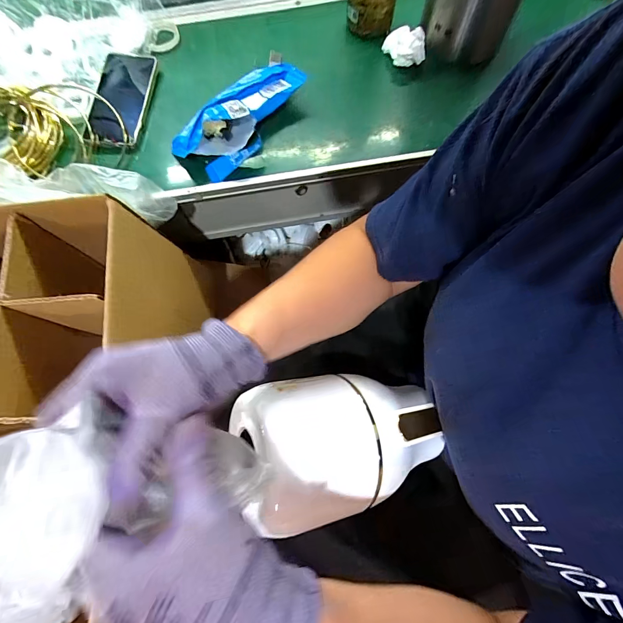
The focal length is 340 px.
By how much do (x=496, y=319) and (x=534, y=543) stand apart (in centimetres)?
14.6

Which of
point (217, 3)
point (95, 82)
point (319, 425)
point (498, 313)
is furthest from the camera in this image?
point (217, 3)

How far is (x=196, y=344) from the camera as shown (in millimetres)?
230

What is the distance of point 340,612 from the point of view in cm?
19.9

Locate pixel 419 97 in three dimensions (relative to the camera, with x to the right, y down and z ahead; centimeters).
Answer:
(17.6, -34.6, 54.6)

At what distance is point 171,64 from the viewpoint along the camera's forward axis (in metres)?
0.554

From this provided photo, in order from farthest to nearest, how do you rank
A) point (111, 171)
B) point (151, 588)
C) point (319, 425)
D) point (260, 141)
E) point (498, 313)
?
point (260, 141) → point (111, 171) → point (319, 425) → point (498, 313) → point (151, 588)

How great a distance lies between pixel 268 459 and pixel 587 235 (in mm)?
260

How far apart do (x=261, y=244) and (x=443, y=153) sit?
2.049 ft

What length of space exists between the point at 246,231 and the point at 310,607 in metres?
0.545

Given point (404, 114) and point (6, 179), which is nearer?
point (6, 179)

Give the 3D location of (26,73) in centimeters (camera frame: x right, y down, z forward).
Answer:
(-42.5, -35.4, 50.2)

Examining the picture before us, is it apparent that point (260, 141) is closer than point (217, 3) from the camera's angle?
Yes

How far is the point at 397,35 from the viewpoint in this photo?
19.97 inches

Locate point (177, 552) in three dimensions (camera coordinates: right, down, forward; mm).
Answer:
(-70, 125, 175)

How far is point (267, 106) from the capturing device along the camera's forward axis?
46.9 centimetres

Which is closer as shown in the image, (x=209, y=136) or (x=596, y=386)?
(x=596, y=386)

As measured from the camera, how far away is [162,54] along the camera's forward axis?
1.807 feet

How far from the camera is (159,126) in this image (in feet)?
1.730

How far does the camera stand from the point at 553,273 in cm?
20.5

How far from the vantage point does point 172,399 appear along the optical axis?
0.207m

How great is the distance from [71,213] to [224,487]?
14.04 inches

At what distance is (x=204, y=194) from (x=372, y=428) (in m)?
0.370
